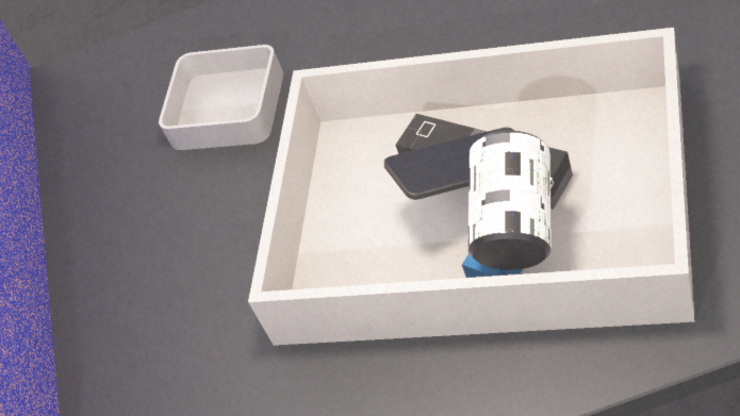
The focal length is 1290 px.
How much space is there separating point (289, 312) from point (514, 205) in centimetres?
23.8

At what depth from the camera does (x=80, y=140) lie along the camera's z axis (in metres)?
1.52

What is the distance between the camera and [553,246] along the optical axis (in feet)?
4.06

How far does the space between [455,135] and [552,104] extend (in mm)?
119

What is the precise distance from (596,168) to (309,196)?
30.2cm

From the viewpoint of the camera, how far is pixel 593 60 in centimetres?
130.8

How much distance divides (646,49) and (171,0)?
165.2 cm

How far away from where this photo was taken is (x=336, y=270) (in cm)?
128.9

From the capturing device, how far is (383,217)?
1.32 meters

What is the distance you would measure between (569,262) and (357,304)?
0.21 meters

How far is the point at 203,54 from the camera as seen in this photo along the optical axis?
1.50 meters

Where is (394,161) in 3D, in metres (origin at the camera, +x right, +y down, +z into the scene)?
(0.024, -0.045, 1.247)

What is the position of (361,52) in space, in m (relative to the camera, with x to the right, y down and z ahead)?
(-0.010, -0.180, 1.485)

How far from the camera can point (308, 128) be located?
1.38 m

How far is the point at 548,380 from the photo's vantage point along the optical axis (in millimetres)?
1151

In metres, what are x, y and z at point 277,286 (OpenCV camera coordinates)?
(-0.090, 0.076, 1.248)

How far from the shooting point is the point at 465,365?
118.3 centimetres
